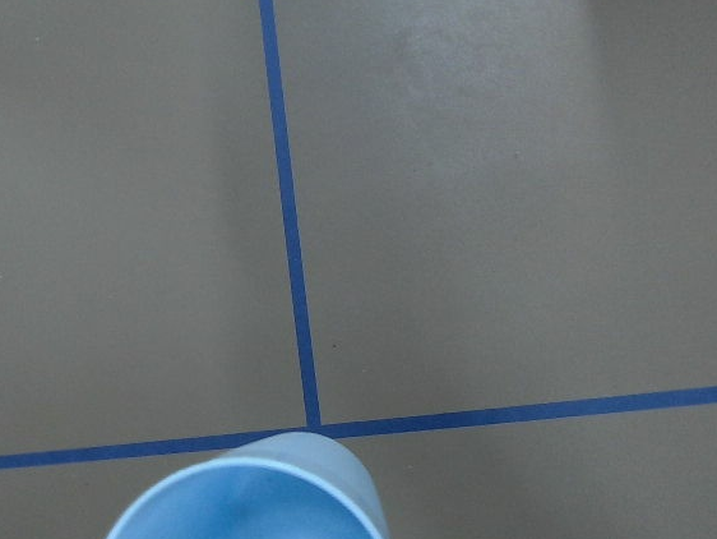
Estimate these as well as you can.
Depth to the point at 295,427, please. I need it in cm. ~40.2 centimeters.
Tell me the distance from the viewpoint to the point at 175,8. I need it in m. ~0.427 meters.
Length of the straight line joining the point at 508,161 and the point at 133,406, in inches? ~12.3 inches.
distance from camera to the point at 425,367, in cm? ~38.9 centimeters.
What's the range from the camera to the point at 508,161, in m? ~0.386 meters.
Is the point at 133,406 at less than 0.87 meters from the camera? Yes.
